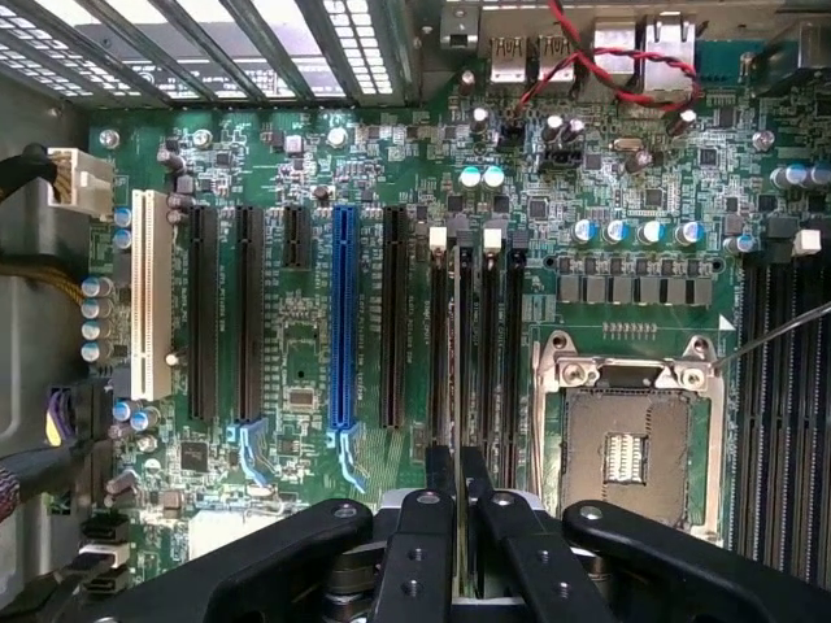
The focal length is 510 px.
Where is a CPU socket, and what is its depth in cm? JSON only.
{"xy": [630, 447], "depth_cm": 20.8}
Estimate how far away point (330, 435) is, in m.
0.20
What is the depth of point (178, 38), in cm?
16.2
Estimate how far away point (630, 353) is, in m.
0.21
